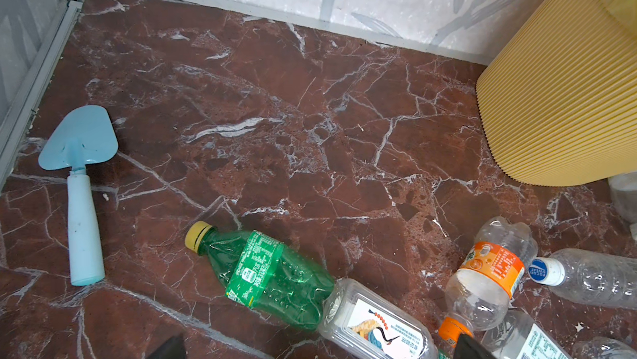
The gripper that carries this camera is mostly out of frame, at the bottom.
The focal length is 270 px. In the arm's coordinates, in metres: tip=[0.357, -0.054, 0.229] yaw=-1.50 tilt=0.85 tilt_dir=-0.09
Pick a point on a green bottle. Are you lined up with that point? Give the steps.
Green bottle: at (265, 275)
Going straight down, the gripper lands at: (281, 324)
Offset right in the image ≈ -0.021 m
Offset up in the image ≈ 0.044 m
Image right, in the arm's axes = (cos(yaw), sin(yaw)) = (cos(-1.50), sin(-1.50)) = (0.071, -0.997)
Image up, in the arm's axes = (-sin(yaw), cos(yaw)) = (0.997, 0.071)
Move = offset right × image right + offset up × image up = -0.021 × (0.071, -0.997) + 0.044 × (0.997, 0.071) = (0.042, 0.024) m
New position = tip + move = (0.357, -0.054) + (0.042, 0.024) = (0.399, -0.030) m
Length of the move = √(0.042² + 0.024²) = 0.048 m
Lined up (within 0.02 m)? 0.048 ≥ 0.02, so no
